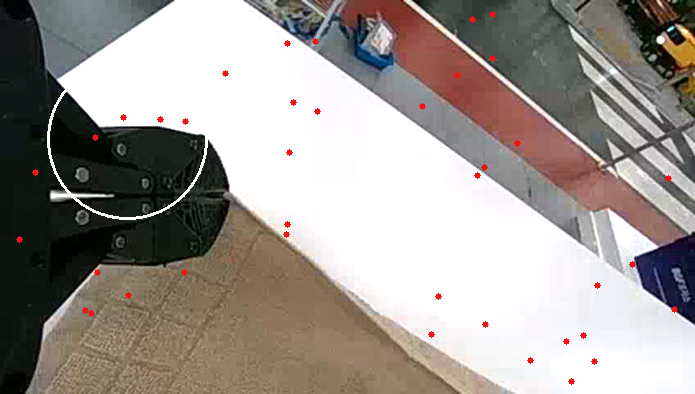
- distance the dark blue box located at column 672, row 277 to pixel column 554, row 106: 1948 millimeters
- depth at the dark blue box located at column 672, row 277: 1909 millimeters
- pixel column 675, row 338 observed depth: 618 millimeters
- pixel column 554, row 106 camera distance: 3346 millimeters
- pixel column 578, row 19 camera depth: 4408 millimeters
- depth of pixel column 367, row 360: 293 millimeters
